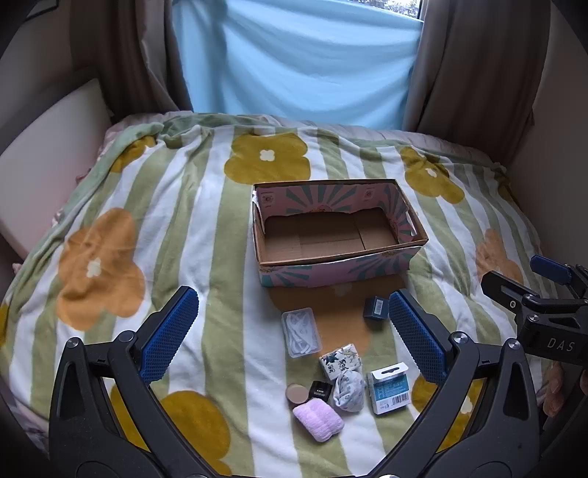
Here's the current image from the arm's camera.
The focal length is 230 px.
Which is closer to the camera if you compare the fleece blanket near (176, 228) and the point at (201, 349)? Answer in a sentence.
The point at (201, 349) is closest.
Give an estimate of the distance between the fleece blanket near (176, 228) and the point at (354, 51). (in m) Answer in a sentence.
They're about 0.929m apart.
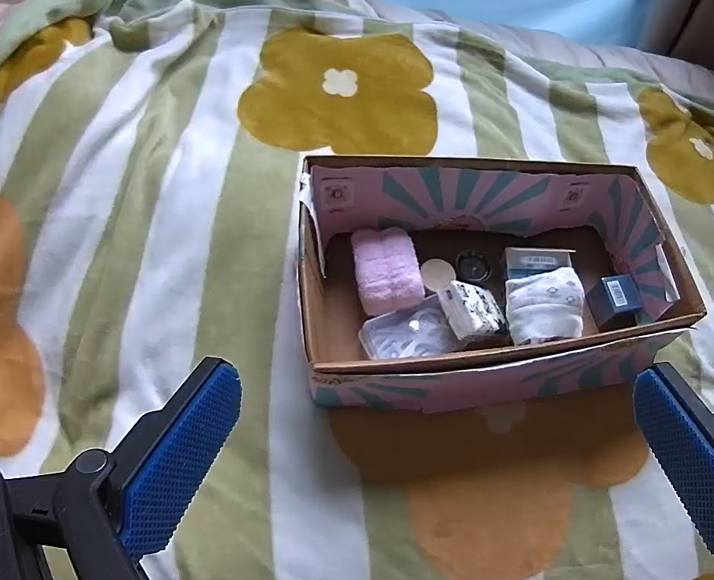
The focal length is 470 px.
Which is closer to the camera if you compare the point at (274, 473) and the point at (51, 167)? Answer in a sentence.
The point at (274, 473) is closest.
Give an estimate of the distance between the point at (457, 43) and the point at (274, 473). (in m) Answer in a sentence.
They're about 0.557m apart.
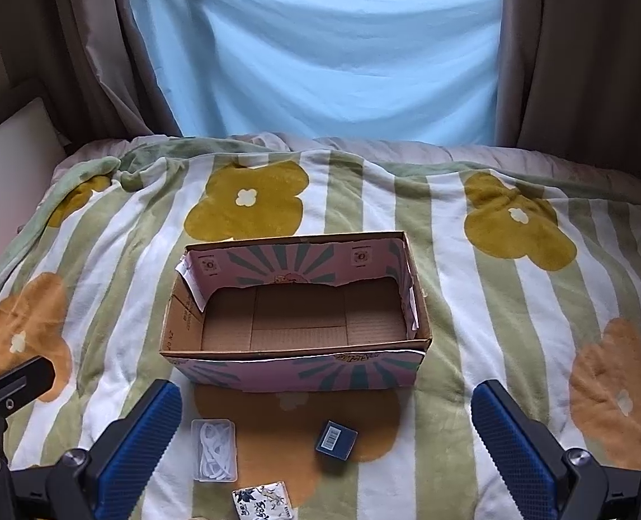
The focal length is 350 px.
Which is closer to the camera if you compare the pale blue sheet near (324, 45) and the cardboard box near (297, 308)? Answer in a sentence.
The cardboard box is closest.
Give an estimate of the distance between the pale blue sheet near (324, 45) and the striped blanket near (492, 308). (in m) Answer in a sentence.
They're about 0.820m apart.
